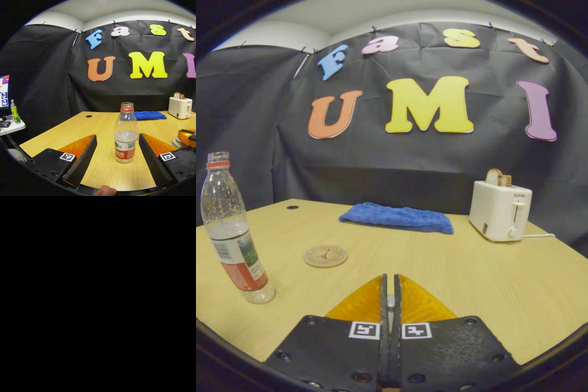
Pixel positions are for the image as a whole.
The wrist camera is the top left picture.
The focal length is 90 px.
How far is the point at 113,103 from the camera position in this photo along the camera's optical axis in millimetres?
722

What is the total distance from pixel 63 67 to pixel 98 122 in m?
0.753

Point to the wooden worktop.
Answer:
(109, 168)

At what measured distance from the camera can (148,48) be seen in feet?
1.856

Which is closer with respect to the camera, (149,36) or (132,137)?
(132,137)

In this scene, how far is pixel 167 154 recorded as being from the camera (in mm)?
48

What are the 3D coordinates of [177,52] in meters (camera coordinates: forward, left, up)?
(0.443, -0.703, 0.523)

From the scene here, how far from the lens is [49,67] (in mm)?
750

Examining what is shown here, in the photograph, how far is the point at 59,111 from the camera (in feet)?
2.687

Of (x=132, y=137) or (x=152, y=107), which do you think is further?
(x=152, y=107)

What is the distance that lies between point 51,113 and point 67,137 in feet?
1.674

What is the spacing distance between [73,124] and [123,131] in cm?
42.8

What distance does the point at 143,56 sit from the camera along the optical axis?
58.8cm

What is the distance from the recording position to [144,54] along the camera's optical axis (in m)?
0.584

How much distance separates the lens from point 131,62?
638 mm

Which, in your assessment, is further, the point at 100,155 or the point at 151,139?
the point at 100,155

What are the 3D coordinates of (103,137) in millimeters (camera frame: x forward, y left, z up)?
(350, -15, -198)

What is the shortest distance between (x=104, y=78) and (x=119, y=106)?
0.313 metres
